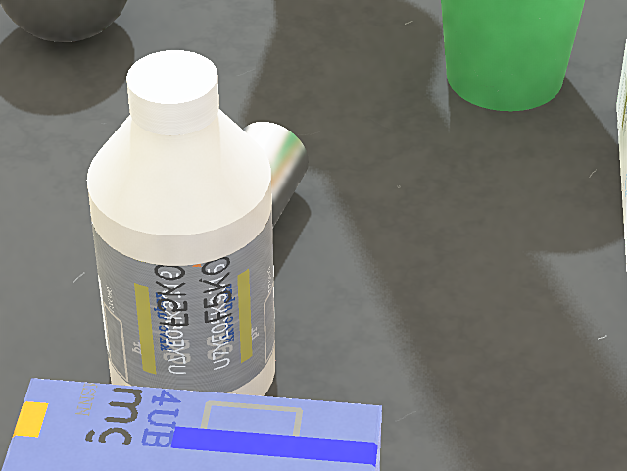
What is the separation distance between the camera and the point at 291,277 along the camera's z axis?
67.1 centimetres

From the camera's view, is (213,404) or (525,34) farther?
(525,34)

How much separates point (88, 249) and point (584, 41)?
270 mm

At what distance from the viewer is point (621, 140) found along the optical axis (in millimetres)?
725

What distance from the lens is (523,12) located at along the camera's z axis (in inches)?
27.99

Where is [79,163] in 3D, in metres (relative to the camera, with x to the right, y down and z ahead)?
(-0.103, -0.032, 0.727)

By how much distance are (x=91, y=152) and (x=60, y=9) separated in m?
0.073

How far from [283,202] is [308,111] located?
0.285ft

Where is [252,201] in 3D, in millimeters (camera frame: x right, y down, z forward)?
(-21, -11, 557)

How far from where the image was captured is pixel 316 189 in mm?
713

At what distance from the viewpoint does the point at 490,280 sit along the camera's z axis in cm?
67.0

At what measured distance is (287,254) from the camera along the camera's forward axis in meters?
0.682

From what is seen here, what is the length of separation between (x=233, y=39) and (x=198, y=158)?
0.859 feet

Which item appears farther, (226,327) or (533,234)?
(533,234)

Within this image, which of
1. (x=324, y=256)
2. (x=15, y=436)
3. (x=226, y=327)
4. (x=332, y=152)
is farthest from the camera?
(x=332, y=152)

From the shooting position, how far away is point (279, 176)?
67.8cm

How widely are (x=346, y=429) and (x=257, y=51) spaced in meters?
0.483

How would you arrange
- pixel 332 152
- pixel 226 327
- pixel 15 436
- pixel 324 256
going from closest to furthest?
pixel 15 436 → pixel 226 327 → pixel 324 256 → pixel 332 152

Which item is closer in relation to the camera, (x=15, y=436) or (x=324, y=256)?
(x=15, y=436)

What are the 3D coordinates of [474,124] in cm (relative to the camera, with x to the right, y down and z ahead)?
(7.3, -5.1, 74.8)

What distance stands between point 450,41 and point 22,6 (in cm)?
19.8

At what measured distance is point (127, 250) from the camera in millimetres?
557

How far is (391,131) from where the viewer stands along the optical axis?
743 mm
